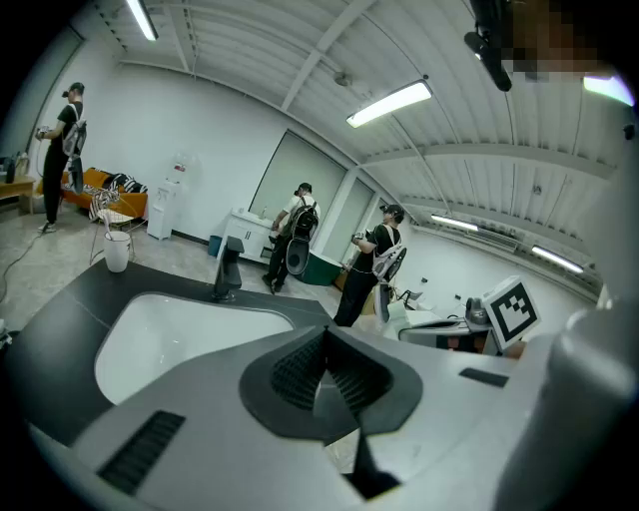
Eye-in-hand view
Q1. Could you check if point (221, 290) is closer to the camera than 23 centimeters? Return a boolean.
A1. false

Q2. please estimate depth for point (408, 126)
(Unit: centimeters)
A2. about 154.2 centimeters

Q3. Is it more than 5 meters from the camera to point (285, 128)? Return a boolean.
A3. false

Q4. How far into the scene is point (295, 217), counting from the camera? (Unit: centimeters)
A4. about 193.8 centimeters

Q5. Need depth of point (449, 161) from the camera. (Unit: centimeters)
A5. about 169.3 centimeters

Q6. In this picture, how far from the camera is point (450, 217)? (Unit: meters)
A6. about 2.959 meters

